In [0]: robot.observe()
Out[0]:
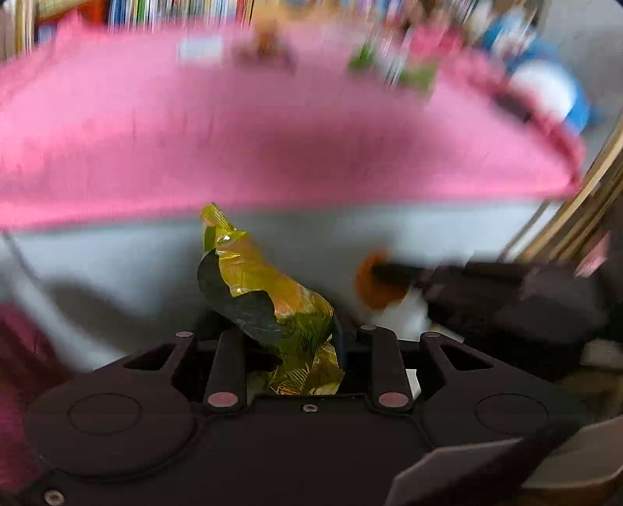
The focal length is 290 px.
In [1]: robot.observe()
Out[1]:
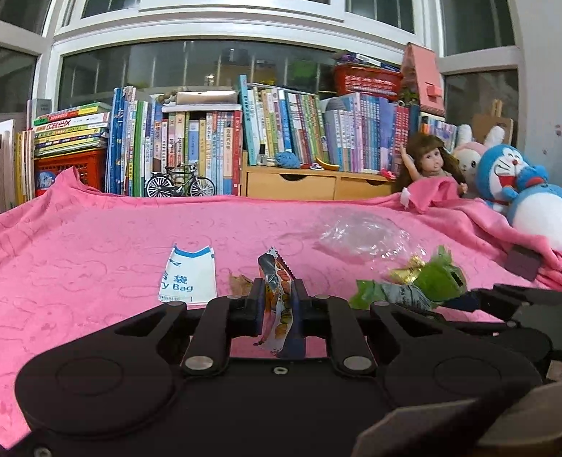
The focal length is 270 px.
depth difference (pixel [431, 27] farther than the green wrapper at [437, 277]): 53.9 cm.
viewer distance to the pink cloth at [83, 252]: 32.5 cm.
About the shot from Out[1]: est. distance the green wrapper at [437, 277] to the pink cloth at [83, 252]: 45.0 cm.
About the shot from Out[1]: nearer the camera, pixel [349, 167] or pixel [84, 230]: Pixel [84, 230].
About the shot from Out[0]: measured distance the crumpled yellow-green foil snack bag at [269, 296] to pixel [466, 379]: 7.3 cm.
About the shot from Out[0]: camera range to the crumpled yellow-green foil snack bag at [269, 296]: 10.6 cm.
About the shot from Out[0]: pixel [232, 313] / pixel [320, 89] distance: 25.6 cm.
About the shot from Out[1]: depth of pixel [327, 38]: 74.9 cm.
